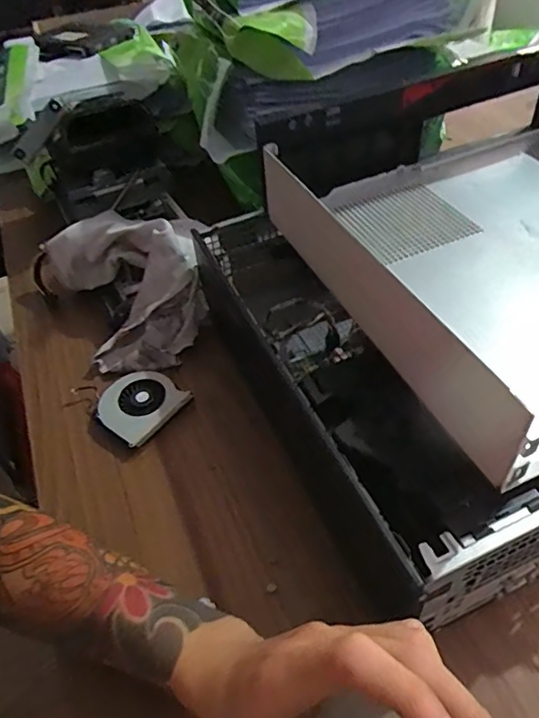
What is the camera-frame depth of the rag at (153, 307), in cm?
55.4
